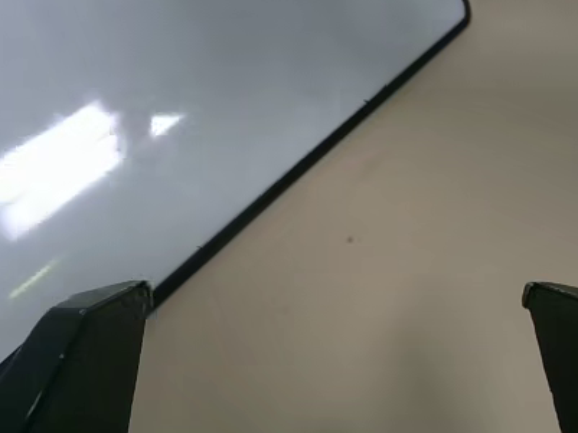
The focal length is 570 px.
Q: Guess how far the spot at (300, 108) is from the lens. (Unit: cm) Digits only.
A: 21.3
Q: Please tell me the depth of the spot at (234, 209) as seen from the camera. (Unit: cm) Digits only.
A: 18.6
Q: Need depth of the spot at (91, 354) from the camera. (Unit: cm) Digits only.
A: 7.3
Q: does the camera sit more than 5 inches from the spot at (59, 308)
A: Nope
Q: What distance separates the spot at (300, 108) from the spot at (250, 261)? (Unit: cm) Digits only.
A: 6.5
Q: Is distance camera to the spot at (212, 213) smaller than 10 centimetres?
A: Nope
